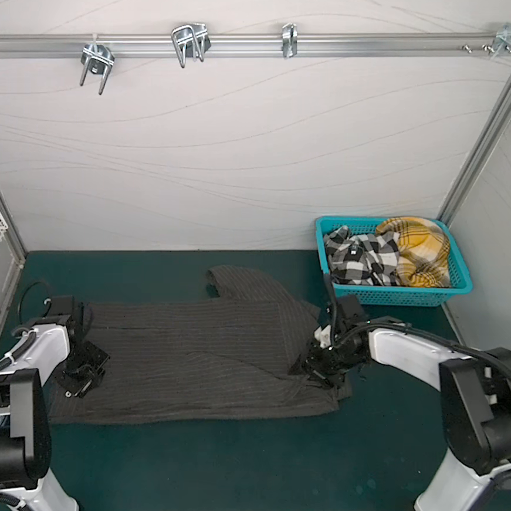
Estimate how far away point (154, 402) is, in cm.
93.5
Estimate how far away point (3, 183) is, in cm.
109.4
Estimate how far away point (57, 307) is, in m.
0.792
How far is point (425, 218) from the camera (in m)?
1.156
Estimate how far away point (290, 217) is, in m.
1.193
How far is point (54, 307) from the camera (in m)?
0.791
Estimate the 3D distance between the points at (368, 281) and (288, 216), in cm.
28.6
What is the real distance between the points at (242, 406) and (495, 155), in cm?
83.2
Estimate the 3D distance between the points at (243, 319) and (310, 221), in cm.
34.9
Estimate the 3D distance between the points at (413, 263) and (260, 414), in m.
0.561
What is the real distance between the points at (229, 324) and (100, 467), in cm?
43.9
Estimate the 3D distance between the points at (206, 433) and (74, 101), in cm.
77.0
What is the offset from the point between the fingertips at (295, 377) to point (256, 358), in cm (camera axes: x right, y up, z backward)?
-8.2, 3.2, -6.1
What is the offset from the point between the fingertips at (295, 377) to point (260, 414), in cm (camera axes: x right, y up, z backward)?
-8.4, -7.1, 3.9
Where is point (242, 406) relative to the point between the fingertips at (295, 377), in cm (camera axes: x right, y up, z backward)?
-12.2, -5.6, 2.9
